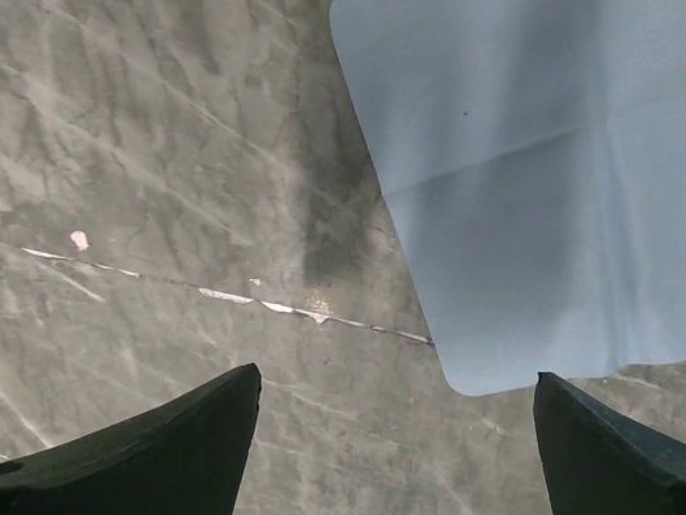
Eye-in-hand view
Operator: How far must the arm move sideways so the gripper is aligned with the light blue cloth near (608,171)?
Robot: right: 62 mm
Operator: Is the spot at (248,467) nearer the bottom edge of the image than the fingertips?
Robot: yes
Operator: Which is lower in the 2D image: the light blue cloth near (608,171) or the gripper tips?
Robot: the gripper tips
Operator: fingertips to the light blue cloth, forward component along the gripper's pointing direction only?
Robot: approx. 48 mm
